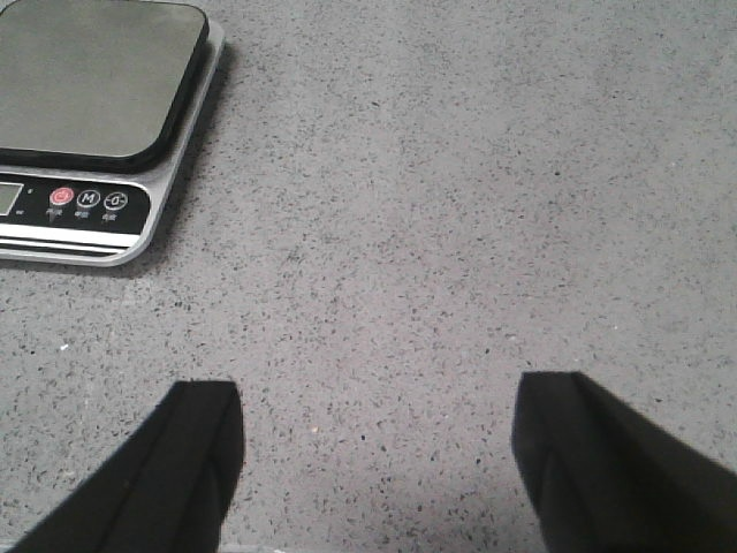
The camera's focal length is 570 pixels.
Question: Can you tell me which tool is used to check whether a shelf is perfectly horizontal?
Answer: A spirit level

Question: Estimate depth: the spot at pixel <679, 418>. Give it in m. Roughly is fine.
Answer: Roughly 0.27 metres

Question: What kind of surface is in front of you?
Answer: A grey speckled countertop or tabletop

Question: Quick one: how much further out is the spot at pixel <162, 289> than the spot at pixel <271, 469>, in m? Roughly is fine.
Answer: Roughly 0.05 metres

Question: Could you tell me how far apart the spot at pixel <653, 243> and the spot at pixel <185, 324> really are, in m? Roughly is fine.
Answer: Roughly 0.26 metres

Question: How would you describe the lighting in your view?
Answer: Soft and fairly even, without harsh shadows

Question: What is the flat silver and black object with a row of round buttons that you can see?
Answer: It is a digital scale.

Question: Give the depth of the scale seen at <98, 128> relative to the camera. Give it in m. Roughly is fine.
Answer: Roughly 0.31 metres

